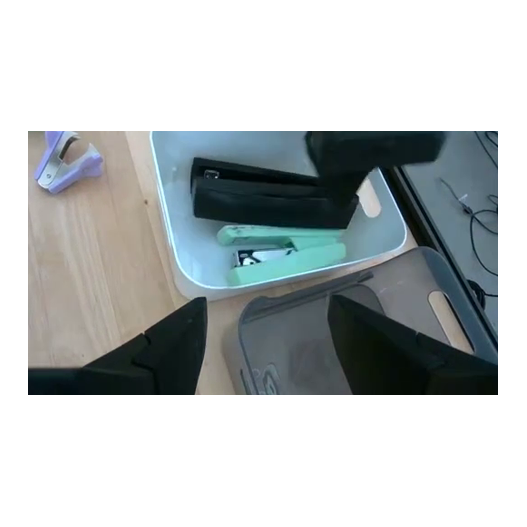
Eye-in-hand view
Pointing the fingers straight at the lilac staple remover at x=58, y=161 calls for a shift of 16.5 cm to the left and 4.5 cm up.
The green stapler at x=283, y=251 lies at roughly 26.0 cm from the camera.
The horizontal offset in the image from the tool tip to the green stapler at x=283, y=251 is 2.8 cm to the right.
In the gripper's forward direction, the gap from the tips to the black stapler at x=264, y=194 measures 16.1 cm.
